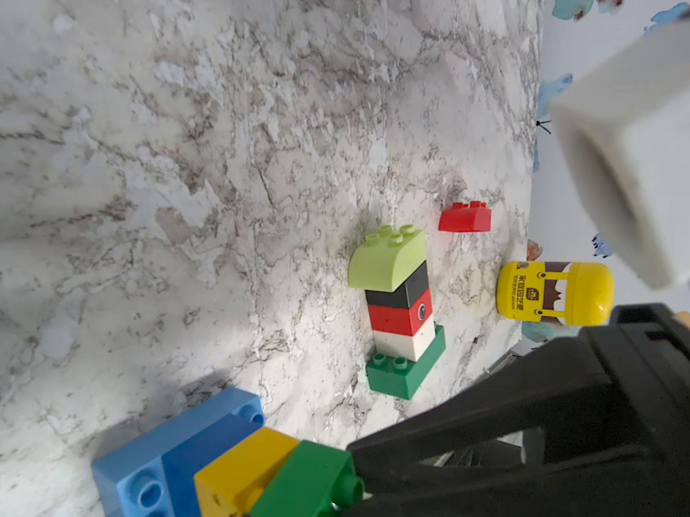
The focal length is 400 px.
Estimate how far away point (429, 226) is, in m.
0.340
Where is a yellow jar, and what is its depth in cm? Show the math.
Location: (567, 292)
Edge pixels: (554, 319), (556, 262)
Span in pixels = sqrt((556 - 554)^2 + (319 - 262)^2) = 57 px
Physical span ≈ 6.5 cm
Depth = focal length * physical span / span in pixels = 400 * 6.5 / 57 = 45.6 cm
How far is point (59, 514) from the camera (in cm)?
13.3
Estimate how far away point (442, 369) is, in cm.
39.5
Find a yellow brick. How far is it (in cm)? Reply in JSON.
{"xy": [233, 480], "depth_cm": 11.8}
